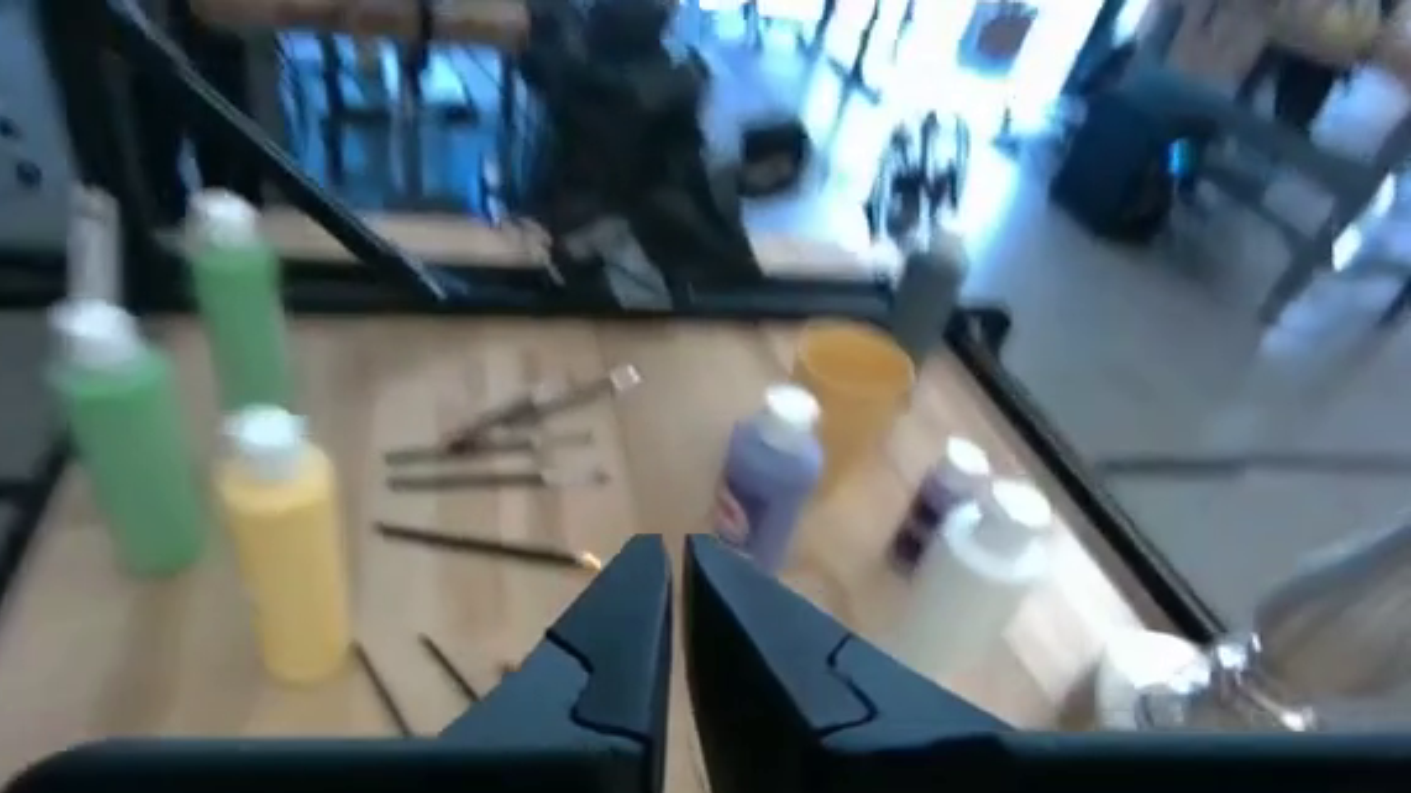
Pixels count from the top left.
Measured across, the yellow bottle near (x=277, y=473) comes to 2 in.
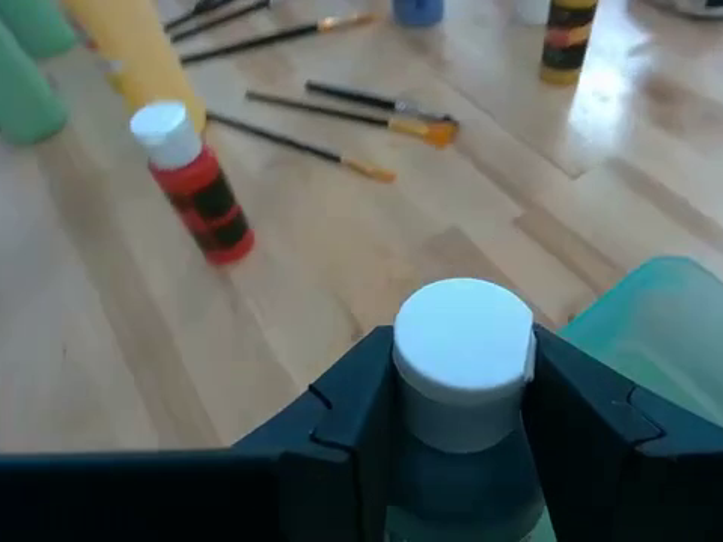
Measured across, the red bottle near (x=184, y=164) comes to 1 in.
